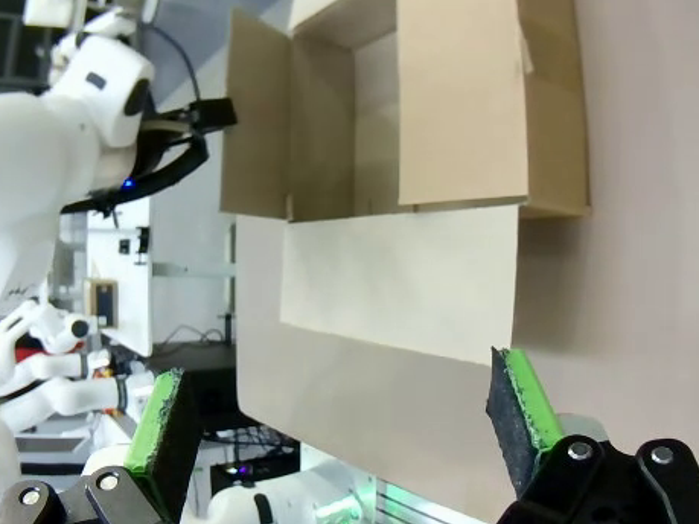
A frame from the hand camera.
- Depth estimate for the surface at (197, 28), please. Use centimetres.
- In this image, the depth of the surface at (197, 28) is roughly 351.1 cm.
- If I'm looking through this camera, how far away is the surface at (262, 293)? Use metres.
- The surface at (262, 293) lies at roughly 0.948 m from the camera.
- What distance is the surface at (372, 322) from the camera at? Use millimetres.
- Measured from the camera, the surface at (372, 322) is 540 mm away.
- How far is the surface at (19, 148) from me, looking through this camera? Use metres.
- The z-distance from the camera to the surface at (19, 148) is 0.307 m.
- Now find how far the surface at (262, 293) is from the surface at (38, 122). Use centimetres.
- As the crow flies, the surface at (38, 122) to the surface at (262, 293) is 64.4 cm.
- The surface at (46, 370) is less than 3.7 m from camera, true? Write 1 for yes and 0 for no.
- 1
